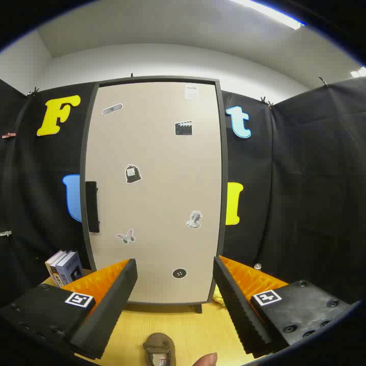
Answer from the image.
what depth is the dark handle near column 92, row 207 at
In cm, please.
Approx. 33.4 cm.
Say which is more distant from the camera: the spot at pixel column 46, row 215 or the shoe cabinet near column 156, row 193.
The spot at pixel column 46, row 215.
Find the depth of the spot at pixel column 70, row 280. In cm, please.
Approx. 47.5 cm.
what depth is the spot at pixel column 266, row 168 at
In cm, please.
Approx. 102.8 cm.
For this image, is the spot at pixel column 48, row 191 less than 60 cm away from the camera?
No.
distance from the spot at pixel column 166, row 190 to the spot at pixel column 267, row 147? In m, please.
Approx. 0.962 m.
